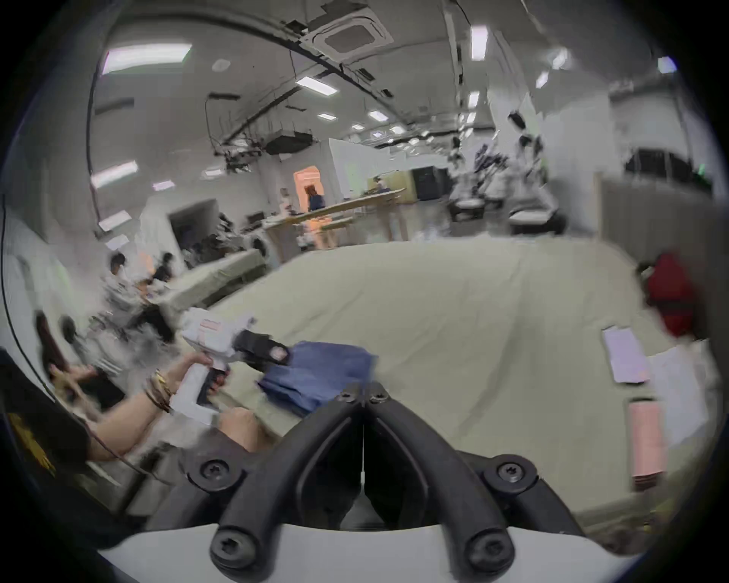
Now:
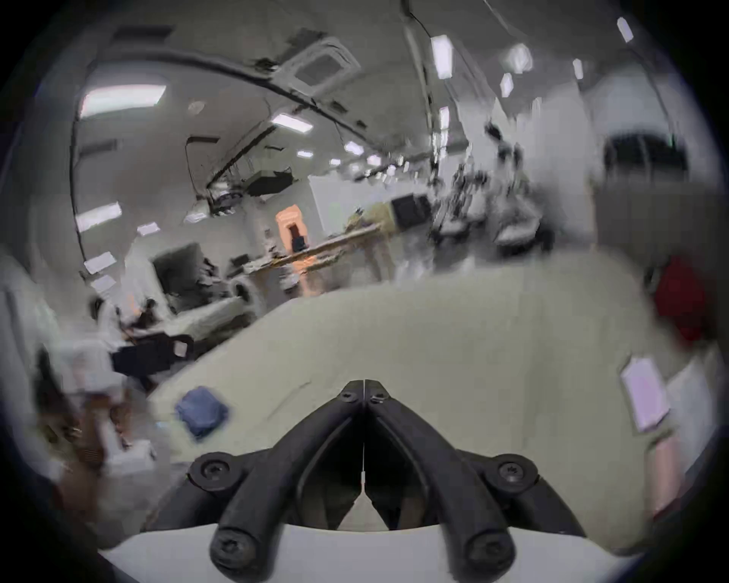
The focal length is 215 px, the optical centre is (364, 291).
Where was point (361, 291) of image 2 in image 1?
[371, 248]
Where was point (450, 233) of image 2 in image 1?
[467, 207]
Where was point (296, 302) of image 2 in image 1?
[307, 257]
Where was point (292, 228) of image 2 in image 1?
[309, 188]
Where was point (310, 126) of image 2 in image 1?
[335, 91]
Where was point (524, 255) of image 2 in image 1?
[534, 235]
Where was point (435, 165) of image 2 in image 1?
[458, 142]
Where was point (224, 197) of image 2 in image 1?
[242, 154]
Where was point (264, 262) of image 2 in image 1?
[280, 219]
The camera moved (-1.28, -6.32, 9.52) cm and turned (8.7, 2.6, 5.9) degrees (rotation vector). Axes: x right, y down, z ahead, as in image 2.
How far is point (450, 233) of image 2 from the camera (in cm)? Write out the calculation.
Same point in image 1: (467, 207)
Lens distortion: too large to triangulate
Depth: about 343.4 cm
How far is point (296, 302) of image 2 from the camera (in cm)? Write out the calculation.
Same point in image 1: (307, 257)
Lens distortion: small
With the camera's turn undone = (307, 257) rotated by (-8.7, -2.6, -5.9) degrees = (296, 296)
Disparity in y = 296 - 302 = -6 px, too small to triangulate
Depth: about 143.5 cm
